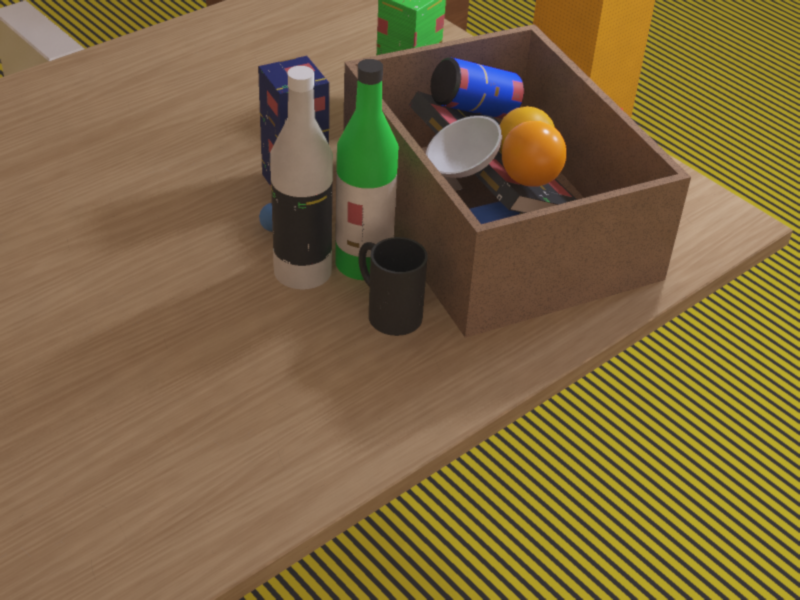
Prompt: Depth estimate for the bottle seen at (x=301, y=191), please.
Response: Depth: 1.48 meters.

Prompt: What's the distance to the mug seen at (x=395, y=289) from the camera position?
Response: It's roughly 1.48 meters from the lens.

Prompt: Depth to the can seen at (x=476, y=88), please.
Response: The camera is 1.66 meters from the can seen at (x=476, y=88).

